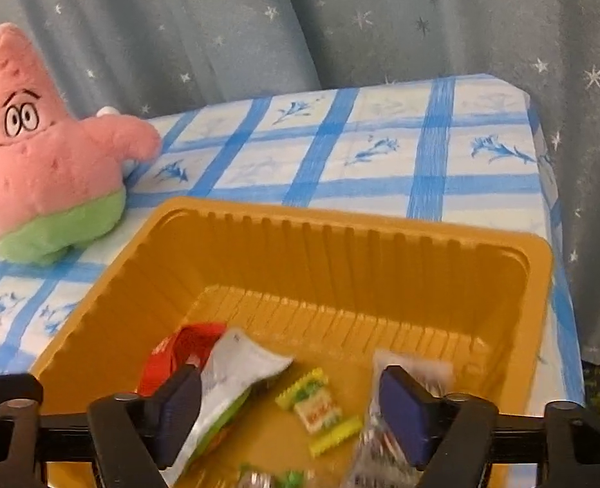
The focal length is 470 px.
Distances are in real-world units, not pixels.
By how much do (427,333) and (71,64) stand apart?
74.1 centimetres

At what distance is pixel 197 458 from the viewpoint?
0.255m

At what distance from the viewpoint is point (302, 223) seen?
295 millimetres

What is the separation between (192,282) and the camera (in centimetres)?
36.3

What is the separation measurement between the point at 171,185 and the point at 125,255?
0.212 meters

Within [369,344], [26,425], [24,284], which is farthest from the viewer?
[24,284]

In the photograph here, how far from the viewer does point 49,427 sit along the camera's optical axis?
3.12 inches

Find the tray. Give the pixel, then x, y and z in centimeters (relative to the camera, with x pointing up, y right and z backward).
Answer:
[356, 227], at (0.9, 3.3, -27.6)

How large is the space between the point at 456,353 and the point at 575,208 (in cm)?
58.9

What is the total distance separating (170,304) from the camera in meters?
0.348

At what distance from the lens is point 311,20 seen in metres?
0.615

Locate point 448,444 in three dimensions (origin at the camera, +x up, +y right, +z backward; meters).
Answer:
(-0.034, 0.026, -0.075)

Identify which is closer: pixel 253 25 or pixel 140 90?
pixel 253 25

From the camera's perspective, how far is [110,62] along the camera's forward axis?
72.2cm

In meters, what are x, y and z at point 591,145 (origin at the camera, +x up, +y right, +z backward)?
(0.151, 0.439, -0.620)

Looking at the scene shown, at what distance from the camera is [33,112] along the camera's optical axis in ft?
1.365

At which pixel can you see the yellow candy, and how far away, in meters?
(321, 411), 0.254 meters

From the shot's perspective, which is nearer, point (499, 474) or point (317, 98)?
point (499, 474)

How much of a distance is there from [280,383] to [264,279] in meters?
0.080
